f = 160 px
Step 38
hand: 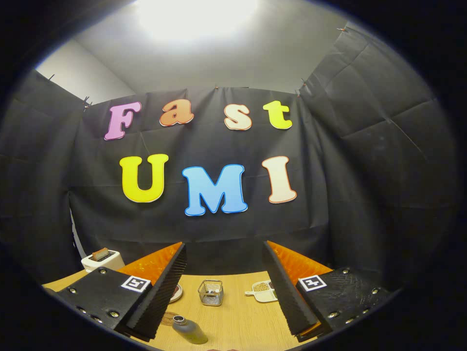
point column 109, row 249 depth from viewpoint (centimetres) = 66
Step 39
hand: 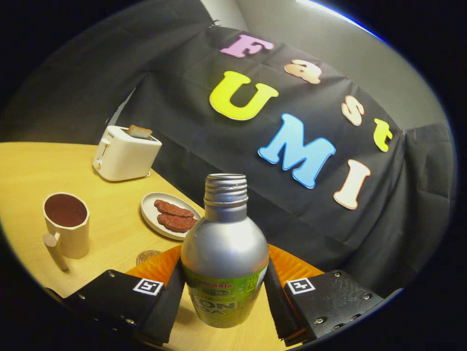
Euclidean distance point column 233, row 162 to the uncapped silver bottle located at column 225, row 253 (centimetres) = 66
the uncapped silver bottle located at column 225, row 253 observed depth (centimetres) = 8
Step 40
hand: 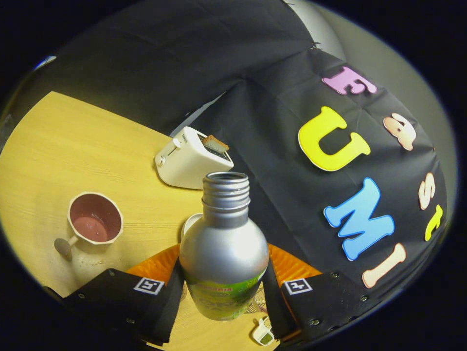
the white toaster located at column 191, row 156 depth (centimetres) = 42
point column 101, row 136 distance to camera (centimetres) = 36
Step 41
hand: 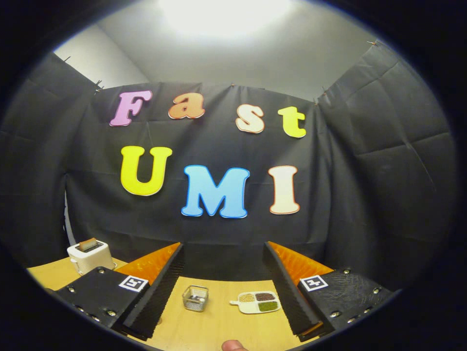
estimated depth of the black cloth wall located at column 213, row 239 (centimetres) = 74
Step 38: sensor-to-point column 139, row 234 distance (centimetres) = 72
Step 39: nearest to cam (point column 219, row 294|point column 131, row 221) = point column 219, row 294
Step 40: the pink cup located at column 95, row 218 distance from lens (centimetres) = 19
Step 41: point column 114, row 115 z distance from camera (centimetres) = 81
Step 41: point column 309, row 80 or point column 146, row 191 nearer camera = point column 146, row 191
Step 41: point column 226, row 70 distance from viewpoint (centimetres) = 137
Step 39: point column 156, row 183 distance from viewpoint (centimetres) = 56
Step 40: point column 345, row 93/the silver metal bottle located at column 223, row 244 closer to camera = silver metal bottle located at column 223, row 244
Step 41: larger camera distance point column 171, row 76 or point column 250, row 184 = point column 171, row 76
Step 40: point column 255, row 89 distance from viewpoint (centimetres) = 88
